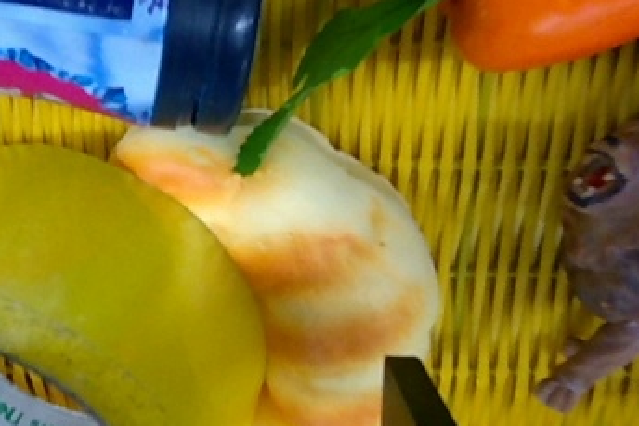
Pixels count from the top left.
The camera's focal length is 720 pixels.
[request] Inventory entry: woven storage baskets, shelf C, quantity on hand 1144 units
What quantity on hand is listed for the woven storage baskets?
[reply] 1144 units
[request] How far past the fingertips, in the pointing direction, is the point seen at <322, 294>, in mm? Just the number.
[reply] 6
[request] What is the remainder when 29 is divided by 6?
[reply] 5
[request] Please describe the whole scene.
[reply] Several items lie on a bright yellow woven surface, including a pale, browned bread-like item, a curved yellow object and a green leaf. A container with a dark lid is at the top left, and part of a shiny orange object is at the top right. A brown animal figure with an open mouth is at the right edge, and a dark pointed piece sticks up from the bottom.
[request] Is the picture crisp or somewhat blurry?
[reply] Somewhat blurry
